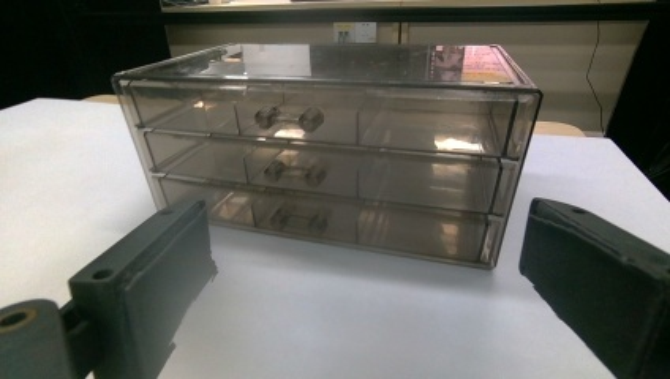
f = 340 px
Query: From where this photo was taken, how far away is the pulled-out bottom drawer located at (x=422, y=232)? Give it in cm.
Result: Maybe 19.7 centimetres.
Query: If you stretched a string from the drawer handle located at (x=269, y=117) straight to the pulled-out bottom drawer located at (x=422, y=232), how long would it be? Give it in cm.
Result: I'd say 10.7 centimetres.
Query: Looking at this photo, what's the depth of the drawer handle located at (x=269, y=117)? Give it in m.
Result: The drawer handle located at (x=269, y=117) sits about 0.182 metres away.
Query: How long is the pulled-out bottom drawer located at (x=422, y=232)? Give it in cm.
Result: About 22.0 centimetres, I think.
